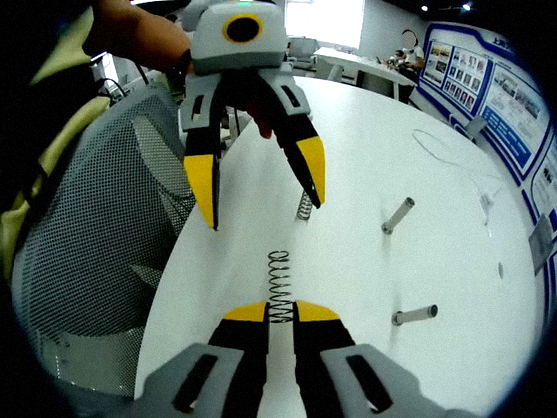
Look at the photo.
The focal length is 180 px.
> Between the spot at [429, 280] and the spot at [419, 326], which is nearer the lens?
spot at [419, 326]
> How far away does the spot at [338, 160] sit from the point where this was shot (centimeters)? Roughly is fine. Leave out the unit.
27
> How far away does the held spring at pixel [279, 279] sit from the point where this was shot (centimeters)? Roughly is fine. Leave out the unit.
17
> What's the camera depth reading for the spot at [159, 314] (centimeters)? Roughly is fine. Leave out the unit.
14
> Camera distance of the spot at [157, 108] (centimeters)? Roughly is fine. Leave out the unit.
16
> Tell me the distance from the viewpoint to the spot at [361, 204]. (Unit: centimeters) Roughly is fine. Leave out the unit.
22
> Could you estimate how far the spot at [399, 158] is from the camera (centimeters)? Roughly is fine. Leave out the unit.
29
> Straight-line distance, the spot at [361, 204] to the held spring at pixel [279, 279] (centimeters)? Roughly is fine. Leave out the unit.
14
